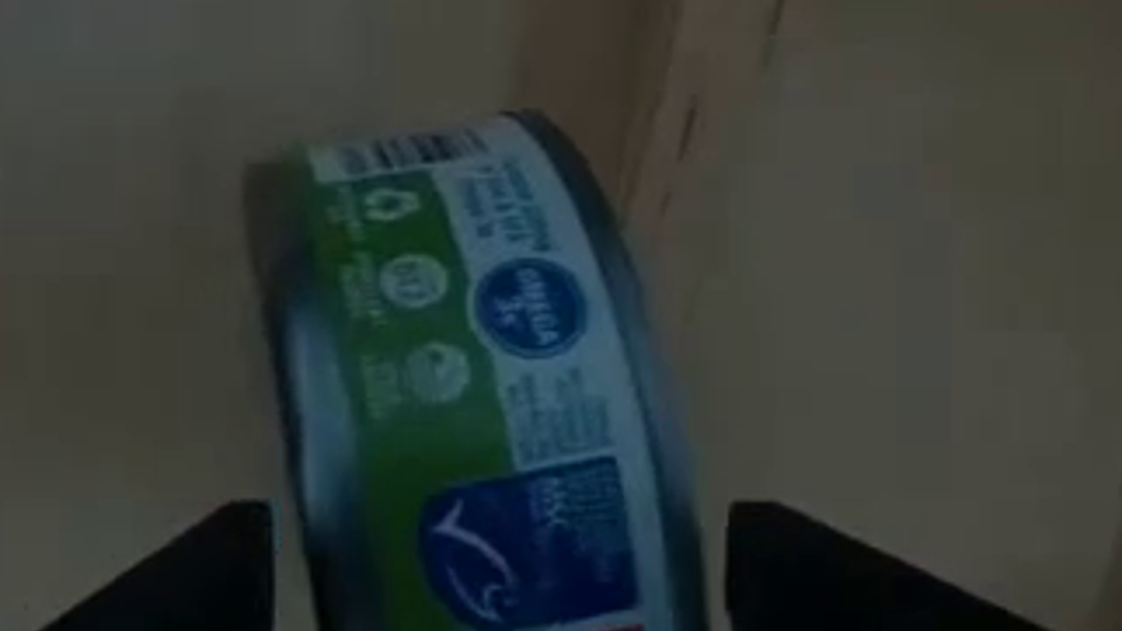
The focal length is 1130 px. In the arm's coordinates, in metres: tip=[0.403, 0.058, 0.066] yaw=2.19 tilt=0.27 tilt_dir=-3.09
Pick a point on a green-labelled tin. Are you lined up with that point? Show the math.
Green-labelled tin: pixel (482, 444)
Where the gripper would land: (511, 545)
Gap right in the picture ≈ -0.005 m
Gap up in the picture ≈ 0.012 m
Picture right, in the arm's axes = (cos(yaw), sin(yaw)) = (cos(2.19), sin(2.19)) = (-0.580, 0.814)
Picture up, in the arm's axes = (-sin(yaw), cos(yaw)) = (-0.814, -0.580)
Move = gap right × picture right + gap up × picture up = -0.005 × (-0.580, 0.814) + 0.012 × (-0.814, -0.580) = (-0.007, -0.011) m
Goal = tip + move = (0.403, 0.058) + (-0.007, -0.011) = (0.396, 0.047) m
Distance to move = √((-0.007)² + (-0.011)²) = 0.013 m
Lined up (within 0.02 m)? 0.013 < 0.02, so yes
